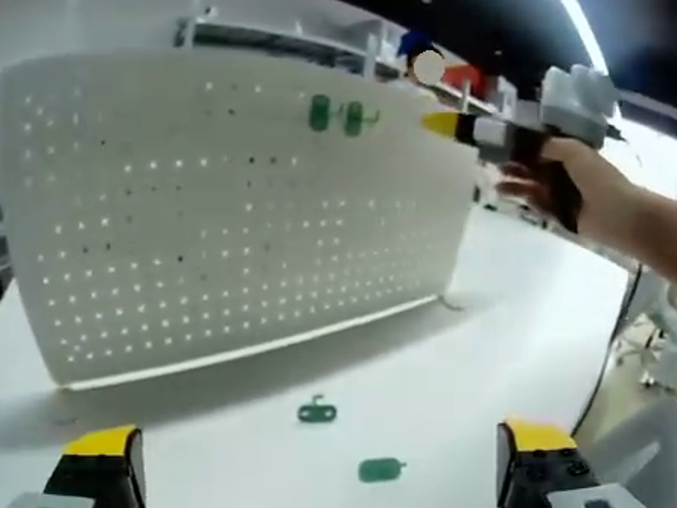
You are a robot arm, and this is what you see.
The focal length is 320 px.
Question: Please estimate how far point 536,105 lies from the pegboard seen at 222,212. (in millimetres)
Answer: 5659

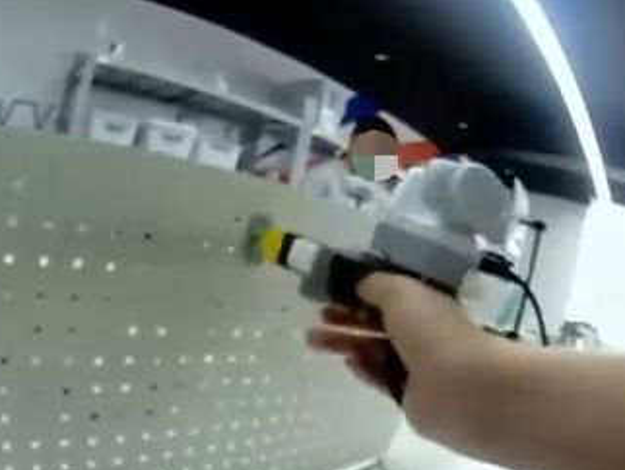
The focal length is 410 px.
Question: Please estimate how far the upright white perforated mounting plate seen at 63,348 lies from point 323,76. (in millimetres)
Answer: 3864

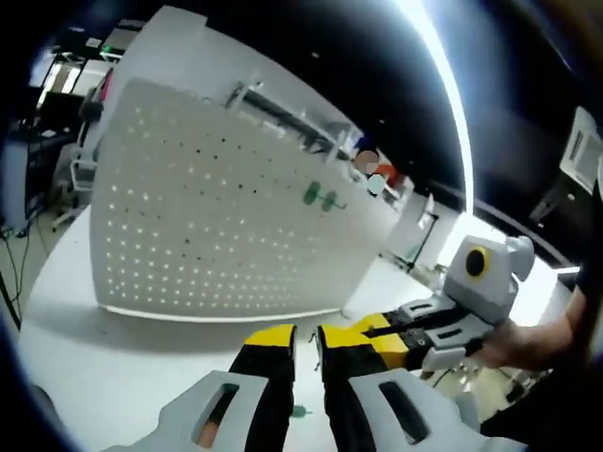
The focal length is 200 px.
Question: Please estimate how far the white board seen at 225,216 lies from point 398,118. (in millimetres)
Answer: 3519

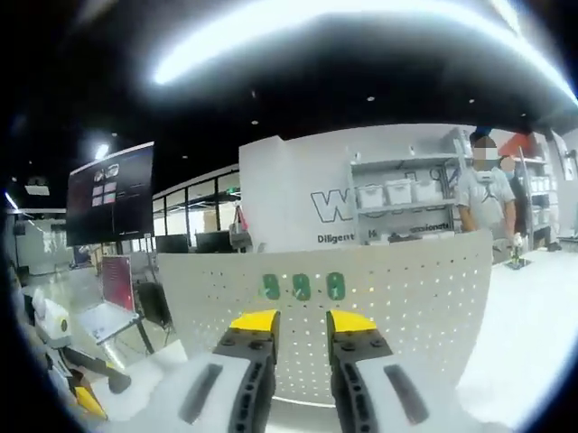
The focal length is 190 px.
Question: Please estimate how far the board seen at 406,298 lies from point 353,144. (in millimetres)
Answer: 2849

